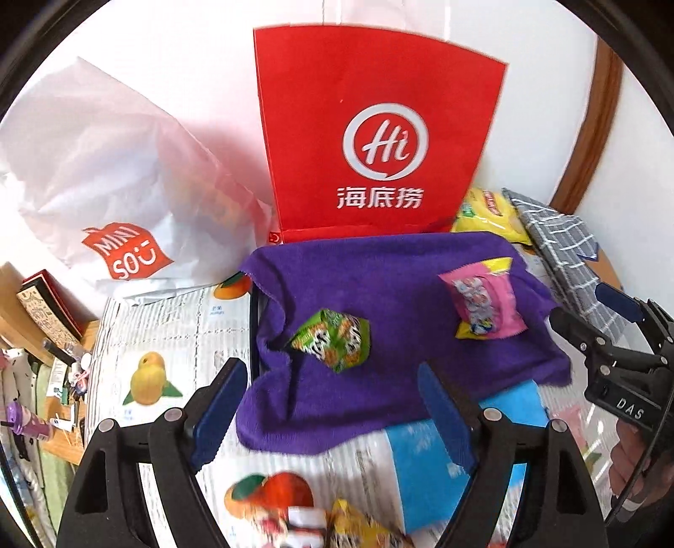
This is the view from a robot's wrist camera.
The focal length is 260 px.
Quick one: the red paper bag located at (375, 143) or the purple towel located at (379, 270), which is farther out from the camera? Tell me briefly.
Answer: The purple towel lies farther out.
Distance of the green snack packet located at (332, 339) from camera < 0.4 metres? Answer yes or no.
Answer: Yes.
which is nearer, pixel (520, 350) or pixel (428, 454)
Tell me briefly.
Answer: Pixel (428, 454) is closer.
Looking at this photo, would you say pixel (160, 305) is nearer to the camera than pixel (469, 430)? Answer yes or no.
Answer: No.
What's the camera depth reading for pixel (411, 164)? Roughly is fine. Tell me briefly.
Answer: About 0.23 metres.
